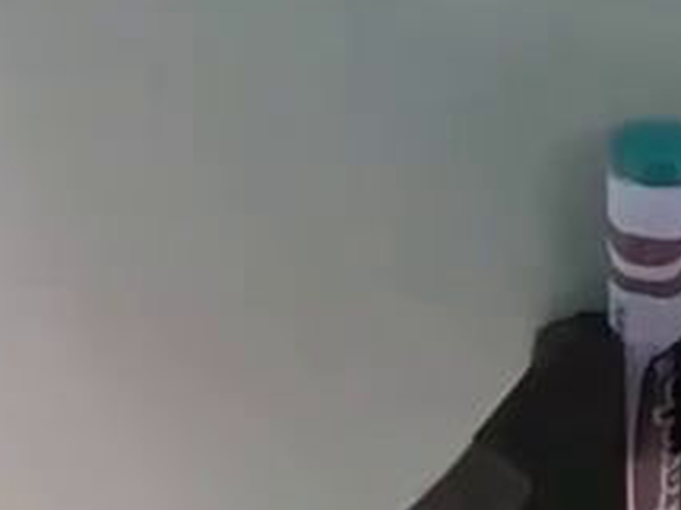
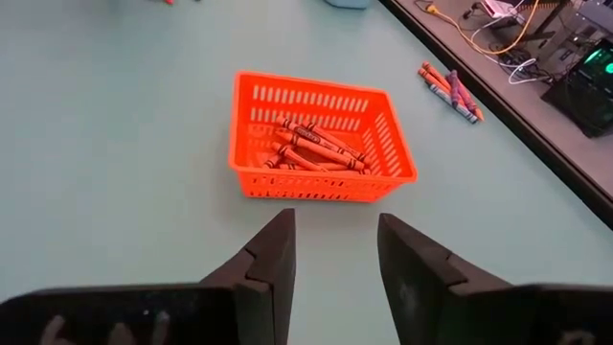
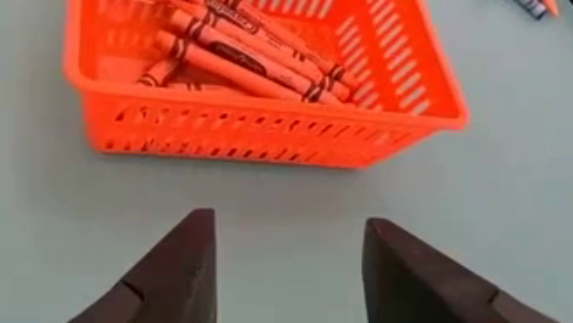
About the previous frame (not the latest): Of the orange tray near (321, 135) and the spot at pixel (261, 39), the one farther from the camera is the spot at pixel (261, 39).
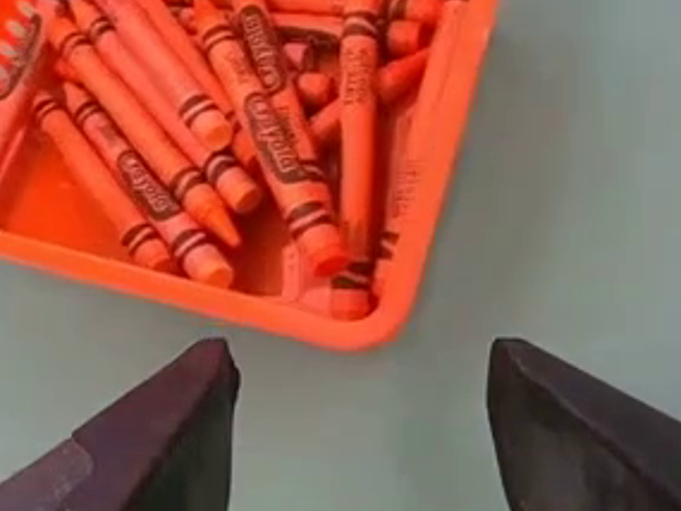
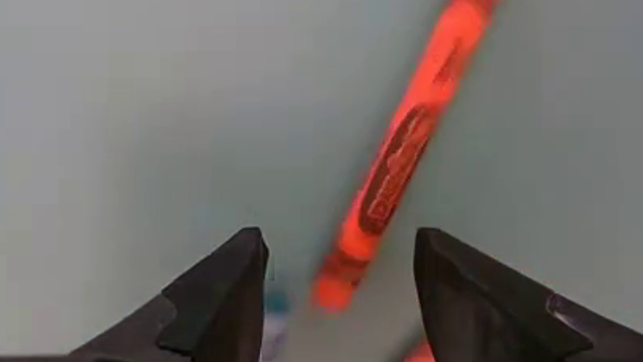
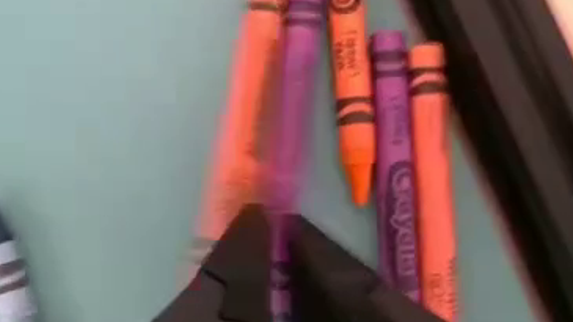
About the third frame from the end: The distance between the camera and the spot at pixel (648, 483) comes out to 2.7 inches.
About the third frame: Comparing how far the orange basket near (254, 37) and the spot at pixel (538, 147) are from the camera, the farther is the spot at pixel (538, 147).
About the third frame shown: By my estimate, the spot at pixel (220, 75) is 9.5 inches from the camera.
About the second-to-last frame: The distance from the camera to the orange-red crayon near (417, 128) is 4.3 inches.
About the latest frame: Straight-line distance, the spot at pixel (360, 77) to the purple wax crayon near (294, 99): 0.5 inches.
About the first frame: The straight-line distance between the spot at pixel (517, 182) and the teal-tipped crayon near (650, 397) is 0.9 inches.
